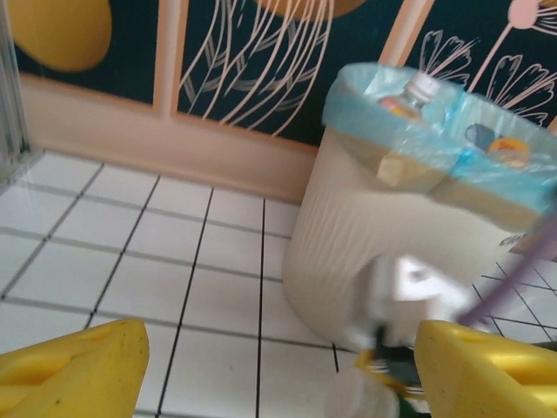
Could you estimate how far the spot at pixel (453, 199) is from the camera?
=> 27.9 cm
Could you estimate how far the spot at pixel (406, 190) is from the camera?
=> 28.8 cm
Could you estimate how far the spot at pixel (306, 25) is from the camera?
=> 52.6 cm
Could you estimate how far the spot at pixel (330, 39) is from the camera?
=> 53.8 cm
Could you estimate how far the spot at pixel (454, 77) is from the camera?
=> 57.4 cm
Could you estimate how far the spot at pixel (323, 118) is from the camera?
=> 36.4 cm
